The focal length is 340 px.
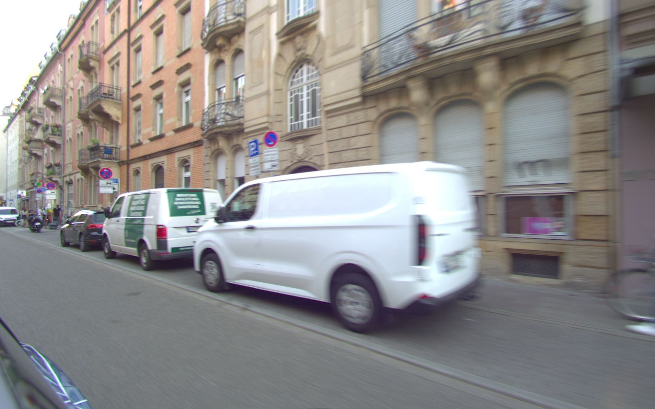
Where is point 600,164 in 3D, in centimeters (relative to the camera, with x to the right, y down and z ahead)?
(446, -61, 546)

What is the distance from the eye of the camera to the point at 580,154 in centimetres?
570

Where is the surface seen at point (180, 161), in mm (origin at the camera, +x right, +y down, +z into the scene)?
(-6434, -1857, 15447)

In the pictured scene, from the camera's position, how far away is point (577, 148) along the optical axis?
5.72 m

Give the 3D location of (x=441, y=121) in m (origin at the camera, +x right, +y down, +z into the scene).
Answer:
(2.64, -1.77, 7.55)

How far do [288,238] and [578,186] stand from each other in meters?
4.99

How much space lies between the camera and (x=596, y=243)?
5.45 metres

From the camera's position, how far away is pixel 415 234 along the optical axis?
11.4 ft

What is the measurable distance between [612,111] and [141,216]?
31.0 feet

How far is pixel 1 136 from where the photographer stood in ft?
208

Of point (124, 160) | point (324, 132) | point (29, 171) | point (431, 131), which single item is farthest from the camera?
point (29, 171)

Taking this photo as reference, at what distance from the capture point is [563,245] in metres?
5.72

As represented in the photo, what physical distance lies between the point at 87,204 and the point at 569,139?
2869 cm

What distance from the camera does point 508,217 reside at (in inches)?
253

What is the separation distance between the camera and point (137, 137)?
19.6 meters

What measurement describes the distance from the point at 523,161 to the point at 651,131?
1.78m

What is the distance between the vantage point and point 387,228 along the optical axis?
365cm

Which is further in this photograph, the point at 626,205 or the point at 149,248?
the point at 149,248

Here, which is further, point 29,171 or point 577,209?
point 29,171

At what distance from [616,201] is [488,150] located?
2182mm

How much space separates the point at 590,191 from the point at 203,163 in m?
12.5

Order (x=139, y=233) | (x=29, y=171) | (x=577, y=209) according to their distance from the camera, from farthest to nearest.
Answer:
(x=29, y=171)
(x=139, y=233)
(x=577, y=209)

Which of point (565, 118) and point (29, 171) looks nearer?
point (565, 118)
